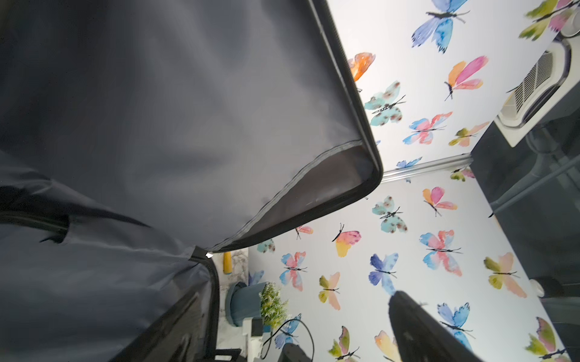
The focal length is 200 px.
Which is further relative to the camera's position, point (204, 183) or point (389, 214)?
point (389, 214)

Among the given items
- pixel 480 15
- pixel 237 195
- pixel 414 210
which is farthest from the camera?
pixel 414 210

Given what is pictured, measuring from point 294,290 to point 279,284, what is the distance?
7.1cm

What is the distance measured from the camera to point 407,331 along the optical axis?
0.261 feet

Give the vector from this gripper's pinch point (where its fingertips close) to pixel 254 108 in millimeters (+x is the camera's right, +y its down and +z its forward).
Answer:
(-35, -116, 94)

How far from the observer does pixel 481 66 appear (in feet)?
1.714

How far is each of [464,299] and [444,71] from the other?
704 mm

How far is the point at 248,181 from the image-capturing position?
0.252 m

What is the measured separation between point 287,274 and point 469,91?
88.3cm

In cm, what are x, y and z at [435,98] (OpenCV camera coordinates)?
(42.4, -23.6, 60.0)

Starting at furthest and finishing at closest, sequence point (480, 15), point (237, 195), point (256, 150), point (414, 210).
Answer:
point (414, 210) → point (480, 15) → point (237, 195) → point (256, 150)

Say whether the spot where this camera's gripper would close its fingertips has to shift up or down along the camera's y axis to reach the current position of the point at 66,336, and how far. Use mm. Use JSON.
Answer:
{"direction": "down", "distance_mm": 173}

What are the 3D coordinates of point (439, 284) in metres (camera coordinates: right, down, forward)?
(0.539, 0.344, 0.741)

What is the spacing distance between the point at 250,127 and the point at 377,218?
824 mm

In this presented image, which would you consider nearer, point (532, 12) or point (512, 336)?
point (532, 12)

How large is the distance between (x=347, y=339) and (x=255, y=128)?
2.786 feet

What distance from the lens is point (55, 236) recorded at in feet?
0.831

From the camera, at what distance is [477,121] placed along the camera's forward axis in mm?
688

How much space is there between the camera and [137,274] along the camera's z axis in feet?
1.433

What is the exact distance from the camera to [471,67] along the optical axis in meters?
0.525

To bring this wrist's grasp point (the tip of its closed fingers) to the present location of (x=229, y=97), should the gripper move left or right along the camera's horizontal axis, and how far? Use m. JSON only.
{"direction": "left", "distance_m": 0.053}

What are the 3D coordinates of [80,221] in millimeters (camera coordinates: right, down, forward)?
(-285, 47, 273)

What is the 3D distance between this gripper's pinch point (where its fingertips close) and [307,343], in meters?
0.874

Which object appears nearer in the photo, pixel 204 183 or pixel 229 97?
pixel 229 97

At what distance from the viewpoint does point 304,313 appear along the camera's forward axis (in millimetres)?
829

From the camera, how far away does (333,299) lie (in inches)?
32.15

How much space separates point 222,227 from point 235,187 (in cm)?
7.6
